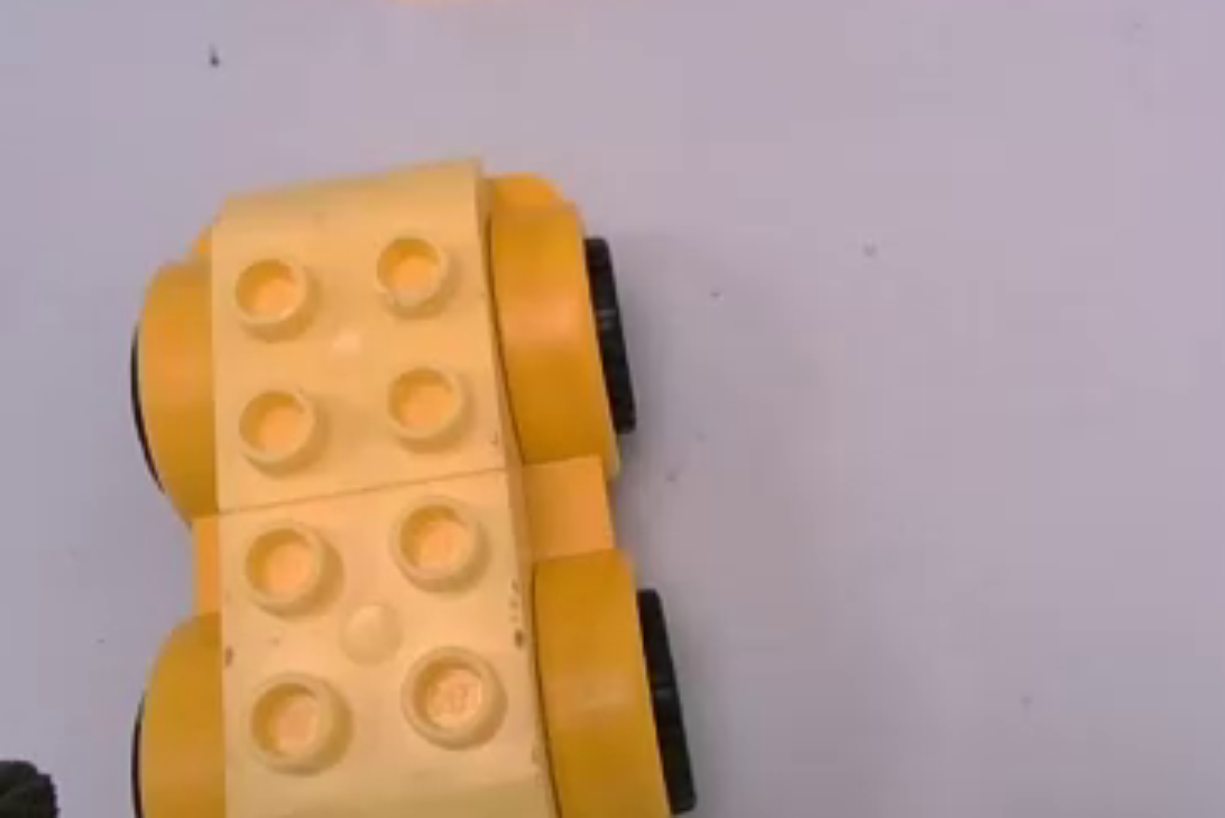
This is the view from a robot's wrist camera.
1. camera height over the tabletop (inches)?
The camera is at 6.9 inches.
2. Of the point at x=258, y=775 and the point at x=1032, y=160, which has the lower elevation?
The point at x=1032, y=160 is lower.
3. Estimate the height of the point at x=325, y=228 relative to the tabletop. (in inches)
Its height is 1.5 inches.
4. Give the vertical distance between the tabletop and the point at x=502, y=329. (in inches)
It's 1.2 inches up.
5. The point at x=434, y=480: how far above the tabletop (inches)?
It's 1.5 inches up.
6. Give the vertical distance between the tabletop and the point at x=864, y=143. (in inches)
It's 0.0 inches up.
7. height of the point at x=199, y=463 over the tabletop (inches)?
It's 1.1 inches up.
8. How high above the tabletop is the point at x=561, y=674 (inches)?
It's 1.3 inches up.
